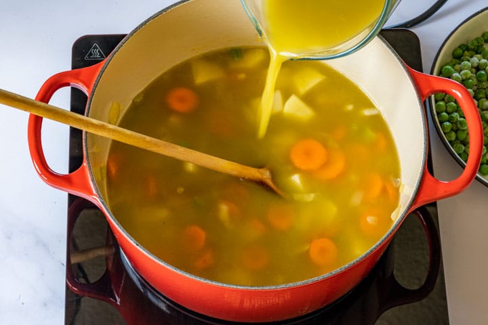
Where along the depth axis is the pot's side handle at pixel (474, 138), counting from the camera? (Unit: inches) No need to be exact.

26 inches

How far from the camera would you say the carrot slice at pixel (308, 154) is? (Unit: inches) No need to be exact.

30 inches

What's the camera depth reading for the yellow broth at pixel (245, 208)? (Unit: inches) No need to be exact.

29 inches

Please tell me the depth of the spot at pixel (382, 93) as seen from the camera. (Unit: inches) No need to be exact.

31 inches

